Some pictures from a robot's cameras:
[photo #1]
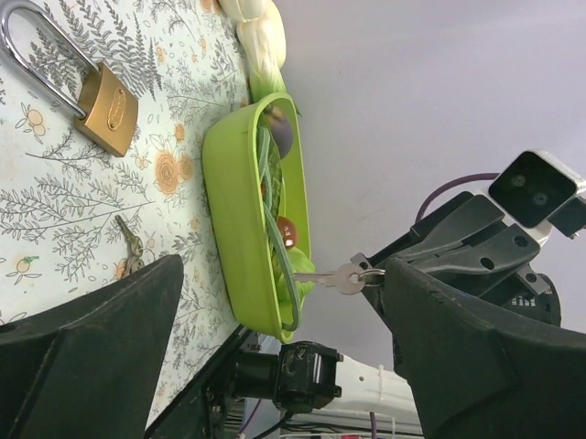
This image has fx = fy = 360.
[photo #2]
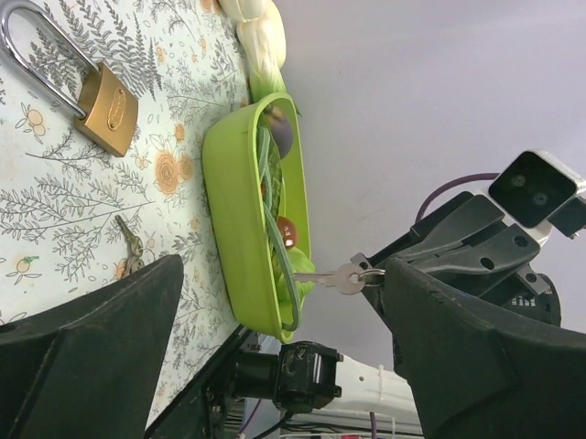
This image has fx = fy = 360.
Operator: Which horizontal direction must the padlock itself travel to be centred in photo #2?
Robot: Right.
